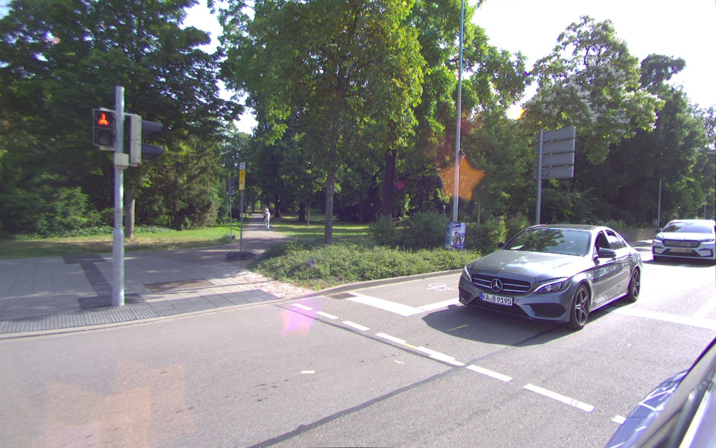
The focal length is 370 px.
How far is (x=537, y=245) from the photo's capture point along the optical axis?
24.3 ft

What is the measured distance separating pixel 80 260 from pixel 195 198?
1360cm

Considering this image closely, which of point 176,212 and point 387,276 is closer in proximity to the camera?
point 387,276

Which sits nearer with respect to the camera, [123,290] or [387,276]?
[123,290]

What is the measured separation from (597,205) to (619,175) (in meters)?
2.41

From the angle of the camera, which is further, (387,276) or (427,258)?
(427,258)

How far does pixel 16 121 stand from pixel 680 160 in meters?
40.7

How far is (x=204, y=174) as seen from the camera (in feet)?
73.7

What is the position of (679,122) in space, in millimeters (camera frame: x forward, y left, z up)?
(25115, -22146, 6332)

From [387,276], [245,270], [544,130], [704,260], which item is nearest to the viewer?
[387,276]

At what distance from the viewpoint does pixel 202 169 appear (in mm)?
21935

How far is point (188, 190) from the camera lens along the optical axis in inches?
908

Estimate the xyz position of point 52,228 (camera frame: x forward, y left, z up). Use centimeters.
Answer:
(1606, 1303, -37)

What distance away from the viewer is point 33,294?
258 inches

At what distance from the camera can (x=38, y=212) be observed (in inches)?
603

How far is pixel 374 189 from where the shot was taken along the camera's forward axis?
157 feet

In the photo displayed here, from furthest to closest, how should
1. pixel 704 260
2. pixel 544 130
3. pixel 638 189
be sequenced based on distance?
pixel 638 189 > pixel 544 130 > pixel 704 260

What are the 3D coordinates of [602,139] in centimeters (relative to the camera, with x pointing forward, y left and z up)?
(2193, -1477, 457)

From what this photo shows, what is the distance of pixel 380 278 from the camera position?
848 centimetres

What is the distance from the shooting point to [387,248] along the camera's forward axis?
11009 millimetres

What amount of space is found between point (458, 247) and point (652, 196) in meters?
32.5

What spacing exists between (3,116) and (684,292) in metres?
23.9

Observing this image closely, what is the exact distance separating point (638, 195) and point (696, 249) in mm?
22341
